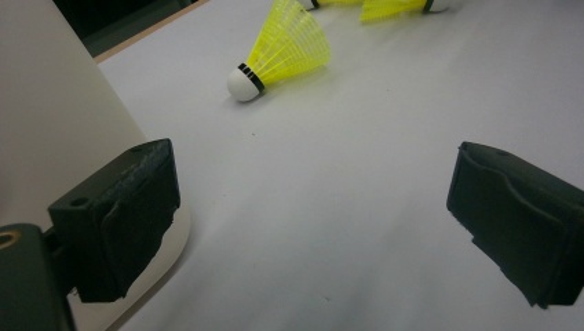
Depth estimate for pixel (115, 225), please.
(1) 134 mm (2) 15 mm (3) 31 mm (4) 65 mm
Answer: (4)
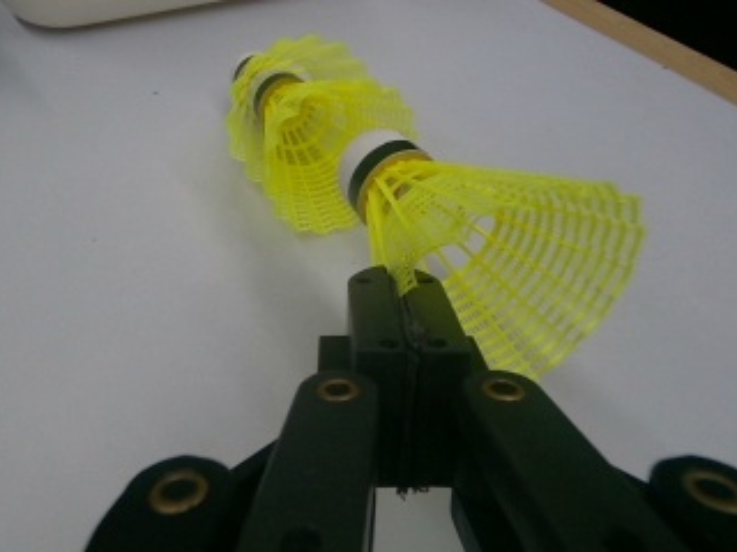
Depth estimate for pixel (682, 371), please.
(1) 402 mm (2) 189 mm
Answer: (2)
